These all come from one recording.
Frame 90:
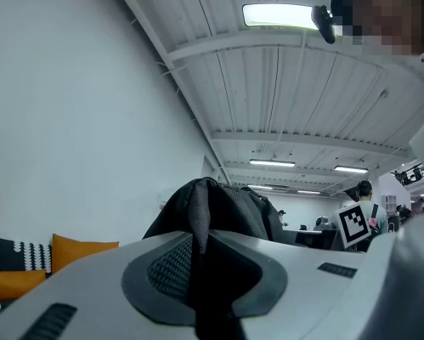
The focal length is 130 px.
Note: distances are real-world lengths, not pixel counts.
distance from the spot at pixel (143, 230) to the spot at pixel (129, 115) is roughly 115.1 centimeters
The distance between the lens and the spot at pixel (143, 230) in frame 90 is 118.0 centimeters.
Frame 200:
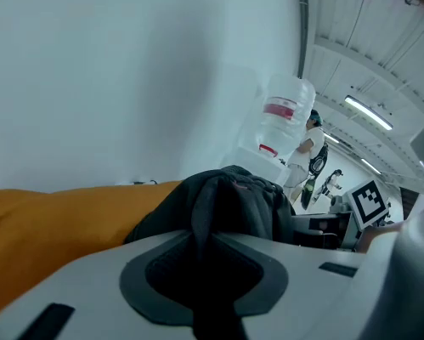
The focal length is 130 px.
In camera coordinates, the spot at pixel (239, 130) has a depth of 74.0 centimeters.
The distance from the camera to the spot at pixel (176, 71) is 25.5 centimeters.
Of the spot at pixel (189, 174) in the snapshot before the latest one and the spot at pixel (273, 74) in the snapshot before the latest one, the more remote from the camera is the spot at pixel (189, 174) in the snapshot before the latest one.
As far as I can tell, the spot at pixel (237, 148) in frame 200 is 72.3 centimeters from the camera.
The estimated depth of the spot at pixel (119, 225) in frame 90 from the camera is 90.0 centimeters.
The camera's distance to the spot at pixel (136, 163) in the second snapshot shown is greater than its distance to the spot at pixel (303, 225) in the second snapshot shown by 12.2 centimeters.
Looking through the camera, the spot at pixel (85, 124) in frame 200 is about 15.9 centimeters away.
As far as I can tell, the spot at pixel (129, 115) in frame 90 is 92.3 centimeters from the camera.
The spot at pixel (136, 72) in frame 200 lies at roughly 18.8 centimeters from the camera.
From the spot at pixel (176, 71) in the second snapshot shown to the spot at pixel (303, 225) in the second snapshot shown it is 41.3 centimeters.
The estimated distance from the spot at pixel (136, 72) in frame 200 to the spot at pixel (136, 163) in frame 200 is 21.5 centimeters.
